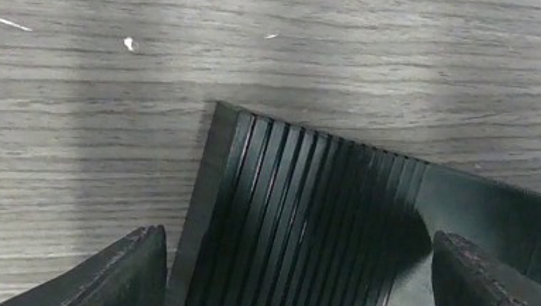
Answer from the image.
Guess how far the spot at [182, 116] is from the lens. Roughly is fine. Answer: Somewhere near 0.16 metres.
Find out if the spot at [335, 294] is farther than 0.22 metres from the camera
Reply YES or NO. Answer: NO
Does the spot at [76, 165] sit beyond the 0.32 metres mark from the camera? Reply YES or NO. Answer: NO
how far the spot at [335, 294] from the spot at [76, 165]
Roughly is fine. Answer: About 0.07 metres apart.
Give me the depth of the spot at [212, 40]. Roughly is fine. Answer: 0.16 metres or so.
